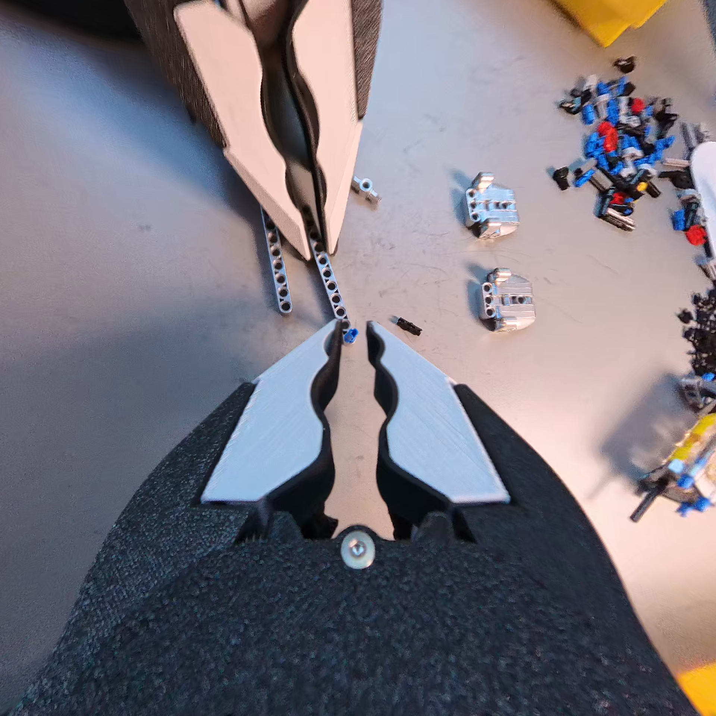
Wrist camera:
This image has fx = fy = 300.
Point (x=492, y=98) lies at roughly 225 millimeters from the camera.
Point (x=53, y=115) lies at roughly 164 millimeters from the camera.
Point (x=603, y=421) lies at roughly 207 millimeters from the camera.
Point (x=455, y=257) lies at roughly 202 millimeters from the camera.
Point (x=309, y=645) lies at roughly 41 millimeters from the camera.
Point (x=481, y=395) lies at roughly 192 millimeters from the camera.
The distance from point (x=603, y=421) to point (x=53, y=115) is 381 millimeters.
